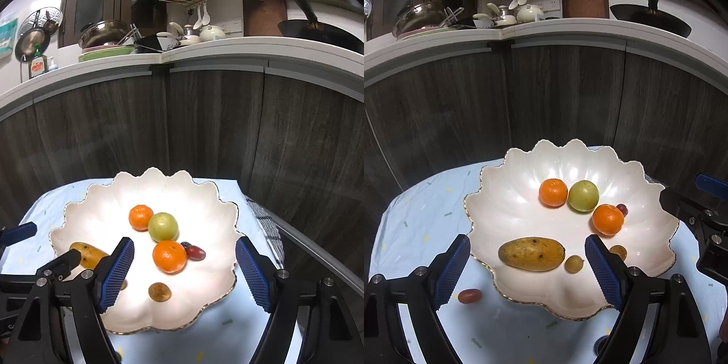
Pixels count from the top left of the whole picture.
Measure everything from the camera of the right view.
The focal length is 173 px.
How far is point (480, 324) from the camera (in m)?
0.153
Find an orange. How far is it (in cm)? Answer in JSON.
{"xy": [553, 192], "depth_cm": 25.5}
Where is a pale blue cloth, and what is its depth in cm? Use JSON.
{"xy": [417, 224], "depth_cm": 25.8}
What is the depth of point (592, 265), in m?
0.099
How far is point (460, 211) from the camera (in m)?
0.281
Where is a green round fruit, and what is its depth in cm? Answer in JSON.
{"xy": [583, 195], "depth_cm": 23.8}
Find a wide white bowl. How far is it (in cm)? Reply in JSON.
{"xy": [501, 202], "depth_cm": 25.9}
